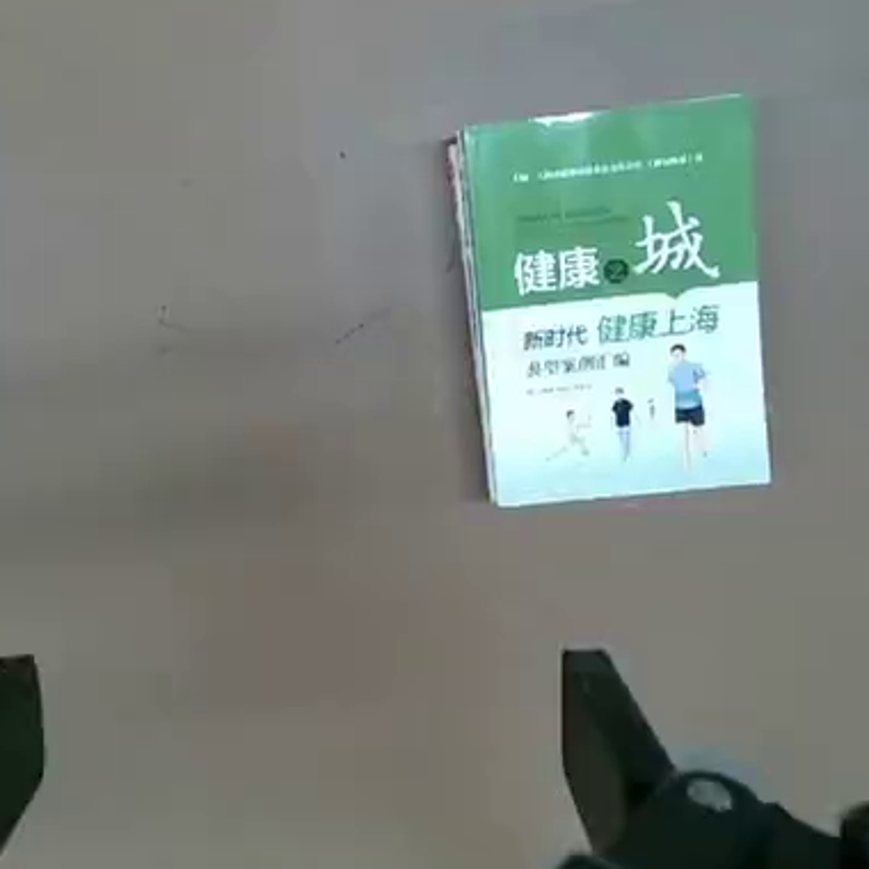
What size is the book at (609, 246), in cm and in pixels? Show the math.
True size ≈ 23.8 cm
Opposite edges: (597, 112), (632, 495)
Size in pixels = √((632 - 597)² + (495 - 112)²) = 385 px
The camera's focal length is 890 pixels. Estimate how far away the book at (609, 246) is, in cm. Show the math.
Distance = focal length · true size / size in pixels = 890 · 23.8 / 385 = 55.0 cm
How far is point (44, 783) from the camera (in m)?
0.638
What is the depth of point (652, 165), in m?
0.531
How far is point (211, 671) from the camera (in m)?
0.626
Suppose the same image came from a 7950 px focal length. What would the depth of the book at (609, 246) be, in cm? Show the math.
Distance = focal length · true size / size in pixels = 7950 · 23.8 / 385 = 491.5 cm
